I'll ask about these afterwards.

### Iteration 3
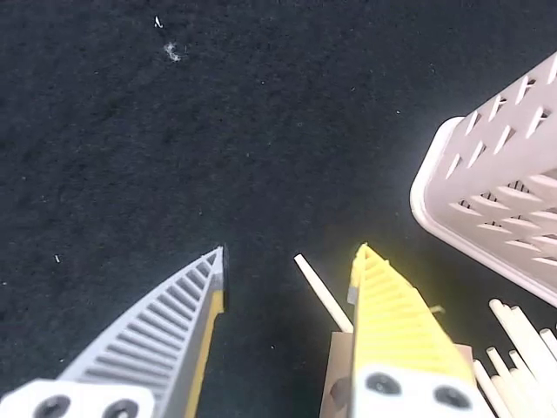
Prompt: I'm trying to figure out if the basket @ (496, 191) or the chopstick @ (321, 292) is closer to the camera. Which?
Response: the basket

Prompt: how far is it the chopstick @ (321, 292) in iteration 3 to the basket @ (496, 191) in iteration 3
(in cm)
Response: 8.6 cm


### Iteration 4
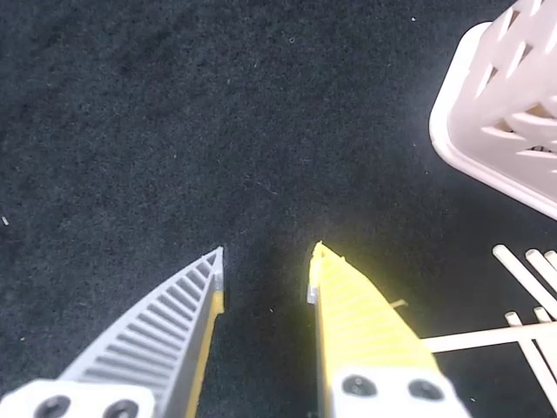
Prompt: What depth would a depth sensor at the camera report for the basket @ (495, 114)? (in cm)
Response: 13.6 cm

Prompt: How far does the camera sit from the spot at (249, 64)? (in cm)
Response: 16.3 cm

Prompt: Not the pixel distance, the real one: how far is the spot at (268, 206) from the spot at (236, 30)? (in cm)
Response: 7.4 cm

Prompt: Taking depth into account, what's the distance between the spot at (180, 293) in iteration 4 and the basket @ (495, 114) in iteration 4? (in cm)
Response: 11.9 cm

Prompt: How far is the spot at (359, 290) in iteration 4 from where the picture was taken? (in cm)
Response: 10.7 cm

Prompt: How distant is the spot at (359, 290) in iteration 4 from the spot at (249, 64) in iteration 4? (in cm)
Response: 10.3 cm

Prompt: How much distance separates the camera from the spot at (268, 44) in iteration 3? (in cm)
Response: 22.0 cm

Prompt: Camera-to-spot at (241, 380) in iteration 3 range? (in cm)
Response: 17.7 cm

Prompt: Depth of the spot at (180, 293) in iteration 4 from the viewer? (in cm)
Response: 11.1 cm

